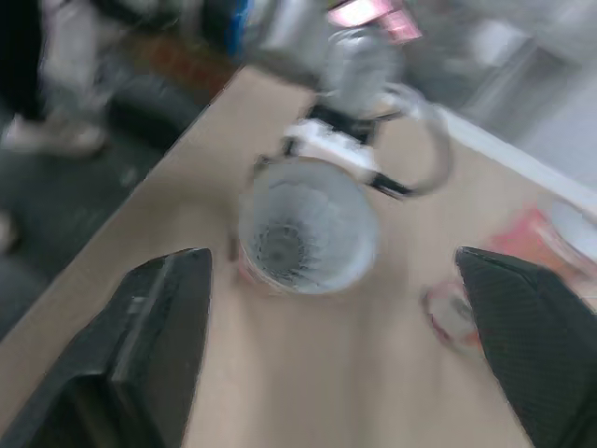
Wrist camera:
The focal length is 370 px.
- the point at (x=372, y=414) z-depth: 270 mm
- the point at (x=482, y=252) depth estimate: 95 mm
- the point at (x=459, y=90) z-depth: 840 mm
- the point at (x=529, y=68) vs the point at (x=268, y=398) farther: the point at (x=529, y=68)
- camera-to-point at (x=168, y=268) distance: 75 mm
